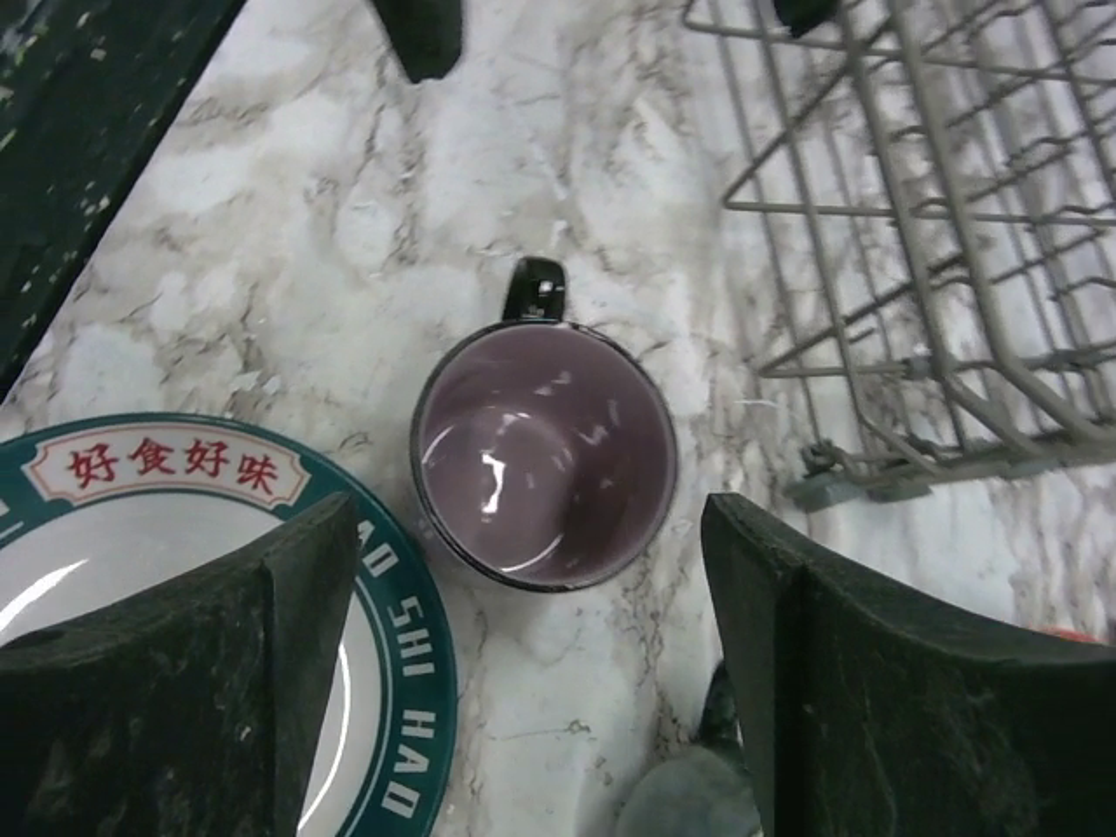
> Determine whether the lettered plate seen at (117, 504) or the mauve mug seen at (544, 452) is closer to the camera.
The lettered plate.
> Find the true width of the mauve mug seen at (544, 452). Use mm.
87 millimeters.
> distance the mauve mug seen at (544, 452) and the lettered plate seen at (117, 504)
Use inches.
6 inches.
